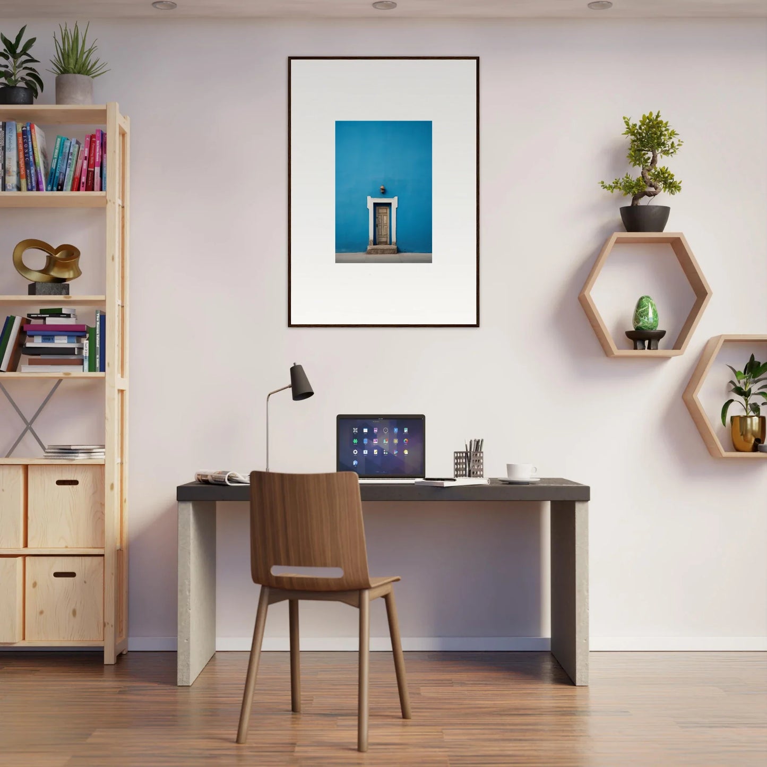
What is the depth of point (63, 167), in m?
3.518
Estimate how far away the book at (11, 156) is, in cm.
349.2
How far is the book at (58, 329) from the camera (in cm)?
347.5
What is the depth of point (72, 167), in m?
3.514
